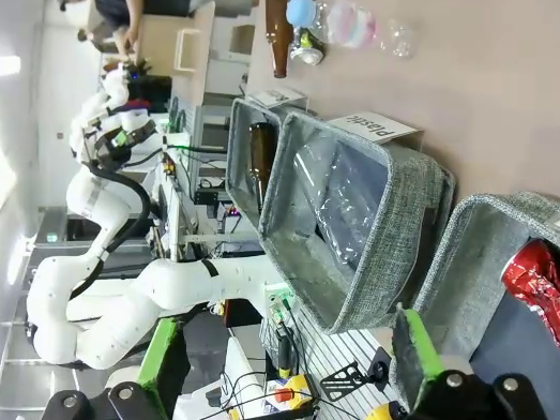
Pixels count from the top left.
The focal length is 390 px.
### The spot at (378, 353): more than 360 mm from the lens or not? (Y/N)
Y

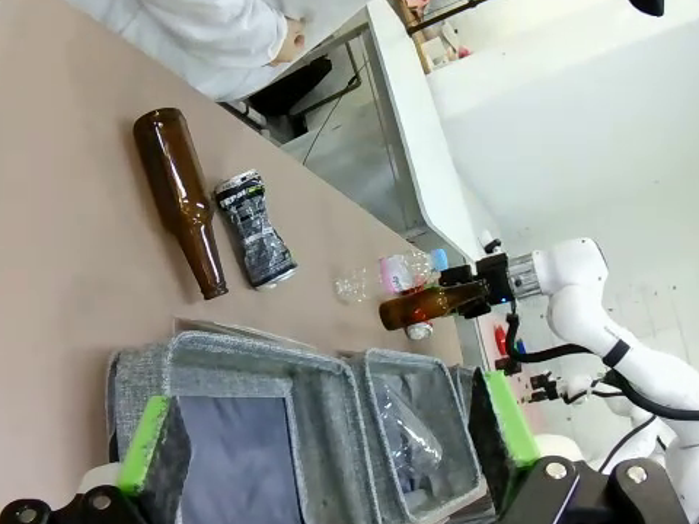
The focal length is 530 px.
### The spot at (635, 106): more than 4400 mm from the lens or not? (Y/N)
N

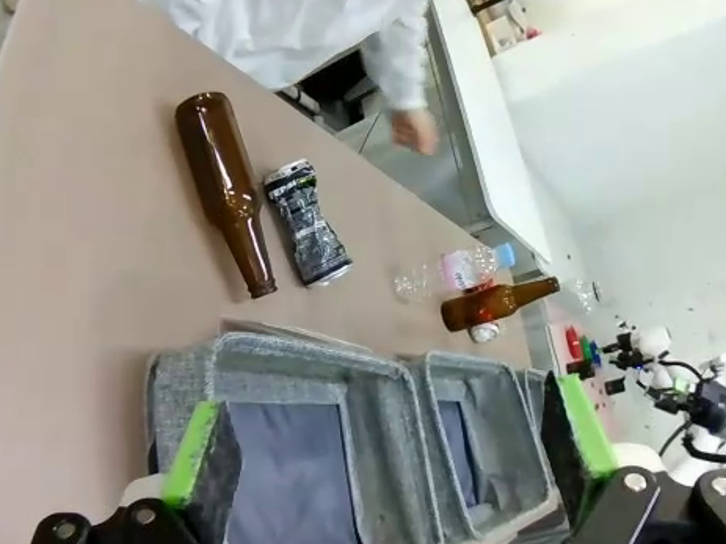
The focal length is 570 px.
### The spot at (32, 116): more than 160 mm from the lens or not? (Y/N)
Y

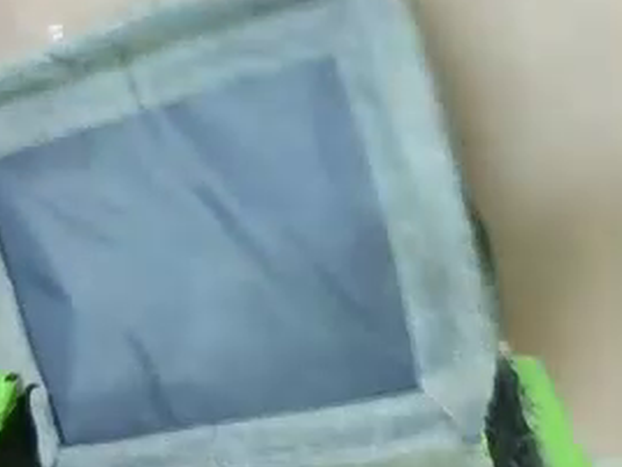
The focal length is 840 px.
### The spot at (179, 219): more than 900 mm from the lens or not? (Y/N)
N

